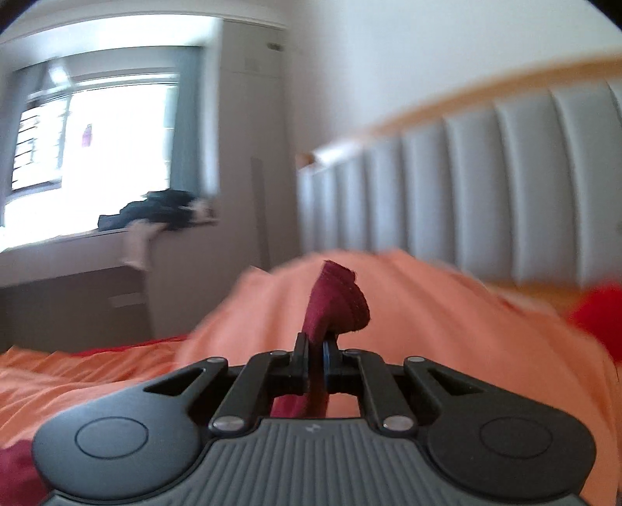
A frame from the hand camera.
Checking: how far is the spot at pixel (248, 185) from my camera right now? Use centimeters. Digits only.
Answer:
170.0
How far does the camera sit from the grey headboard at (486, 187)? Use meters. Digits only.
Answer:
0.564
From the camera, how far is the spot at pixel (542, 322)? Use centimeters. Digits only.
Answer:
24.5
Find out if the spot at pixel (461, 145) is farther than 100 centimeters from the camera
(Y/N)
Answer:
N
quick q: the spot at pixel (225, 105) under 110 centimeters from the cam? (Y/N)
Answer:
N
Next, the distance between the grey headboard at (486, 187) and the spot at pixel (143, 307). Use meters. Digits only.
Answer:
2.167
